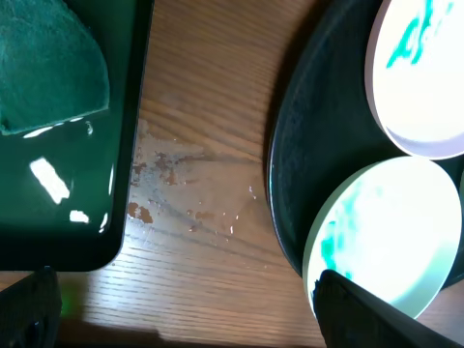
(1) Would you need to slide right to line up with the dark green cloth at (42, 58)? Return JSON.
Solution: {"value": false}
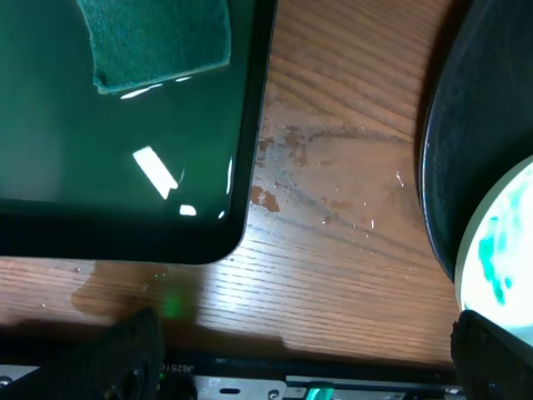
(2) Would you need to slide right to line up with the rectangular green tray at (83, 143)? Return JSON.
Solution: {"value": false}
